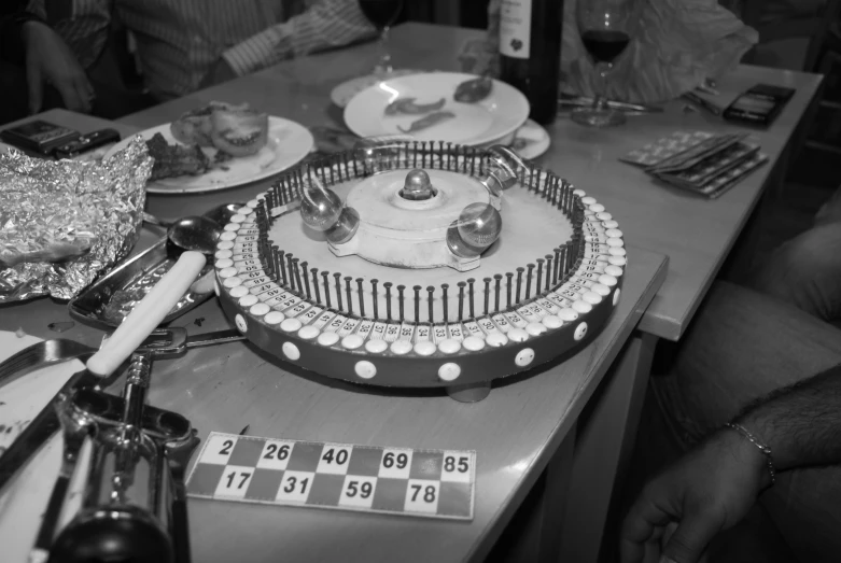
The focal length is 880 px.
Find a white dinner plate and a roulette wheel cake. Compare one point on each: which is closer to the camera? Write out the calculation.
White dinner plate: pixel (235, 169), depth ≈ 103.7 cm
Roulette wheel cake: pixel (421, 265), depth ≈ 71.8 cm
Comparison: 71.8 < 103.7
Closer to the camera: roulette wheel cake
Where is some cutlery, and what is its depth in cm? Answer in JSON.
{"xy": [611, 103], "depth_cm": 128.0}
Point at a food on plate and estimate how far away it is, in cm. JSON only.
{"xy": [208, 140], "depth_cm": 108.7}
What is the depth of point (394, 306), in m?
0.690
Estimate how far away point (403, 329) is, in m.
0.678
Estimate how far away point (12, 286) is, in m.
0.792
